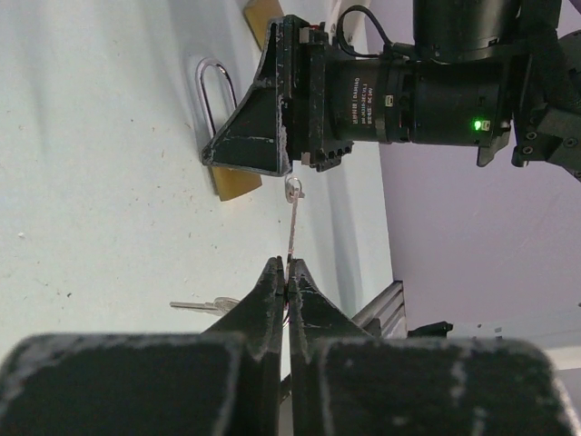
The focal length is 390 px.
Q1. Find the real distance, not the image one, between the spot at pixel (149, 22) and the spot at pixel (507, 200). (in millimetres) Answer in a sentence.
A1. Measured point to point, the spot at pixel (149, 22) and the spot at pixel (507, 200) are 690 mm apart.

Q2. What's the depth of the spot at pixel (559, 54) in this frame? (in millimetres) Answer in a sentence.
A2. The spot at pixel (559, 54) lies at roughly 198 mm from the camera.

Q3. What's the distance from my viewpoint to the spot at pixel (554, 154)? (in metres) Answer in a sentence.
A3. The distance from the camera to the spot at pixel (554, 154) is 0.215 m.

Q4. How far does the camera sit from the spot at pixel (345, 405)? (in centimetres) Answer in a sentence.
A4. The camera is separated from the spot at pixel (345, 405) by 3.1 cm.

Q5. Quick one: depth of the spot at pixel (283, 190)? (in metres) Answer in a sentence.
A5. In camera coordinates, the spot at pixel (283, 190) has a depth of 0.426 m.

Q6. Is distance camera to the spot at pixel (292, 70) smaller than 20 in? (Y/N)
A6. Y

